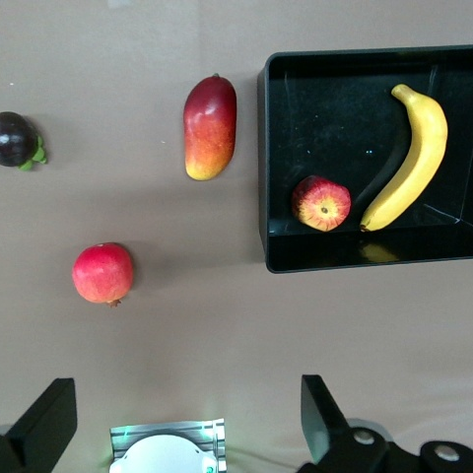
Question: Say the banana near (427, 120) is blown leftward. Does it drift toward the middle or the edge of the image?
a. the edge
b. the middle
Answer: b

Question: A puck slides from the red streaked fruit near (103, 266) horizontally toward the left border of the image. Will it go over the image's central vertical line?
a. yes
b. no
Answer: b

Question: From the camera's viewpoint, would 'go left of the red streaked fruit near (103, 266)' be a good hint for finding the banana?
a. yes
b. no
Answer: b

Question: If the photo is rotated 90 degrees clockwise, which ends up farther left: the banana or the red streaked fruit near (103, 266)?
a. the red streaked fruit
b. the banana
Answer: a

